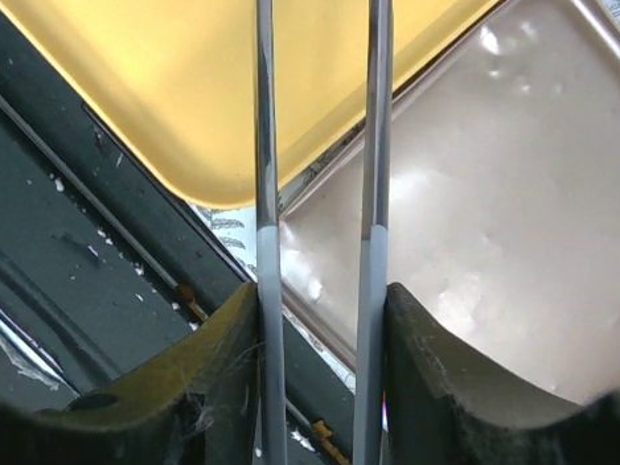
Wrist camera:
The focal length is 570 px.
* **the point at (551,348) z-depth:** 10.7 inches.
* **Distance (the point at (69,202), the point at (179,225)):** 1.8 inches.
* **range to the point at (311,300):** 10.3 inches.
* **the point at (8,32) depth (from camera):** 9.5 inches.
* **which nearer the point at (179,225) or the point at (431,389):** The point at (431,389).
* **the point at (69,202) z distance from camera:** 9.8 inches.
